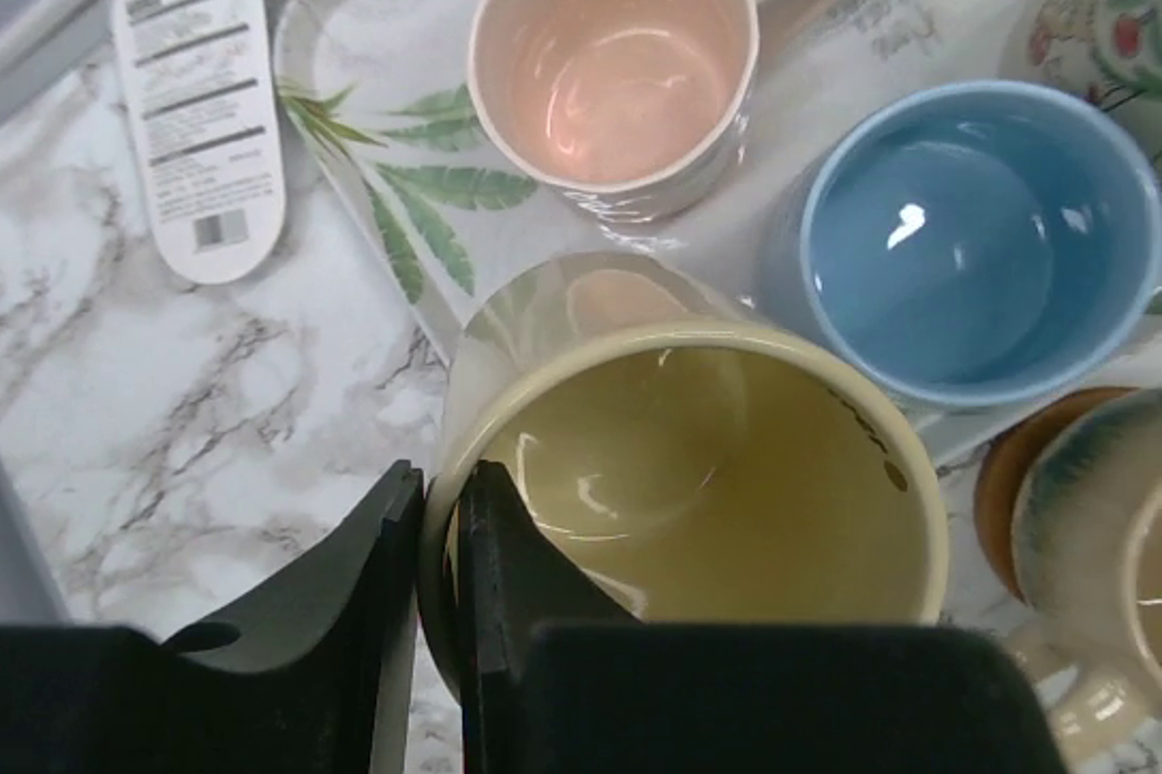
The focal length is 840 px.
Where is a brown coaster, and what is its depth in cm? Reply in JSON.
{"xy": [1013, 454], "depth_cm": 29.7}
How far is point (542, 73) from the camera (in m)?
0.308
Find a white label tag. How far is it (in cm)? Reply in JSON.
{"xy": [189, 26], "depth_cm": 37.7}
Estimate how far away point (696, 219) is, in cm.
33.2
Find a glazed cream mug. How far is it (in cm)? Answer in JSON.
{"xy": [707, 460], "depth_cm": 19.0}
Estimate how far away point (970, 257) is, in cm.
29.9
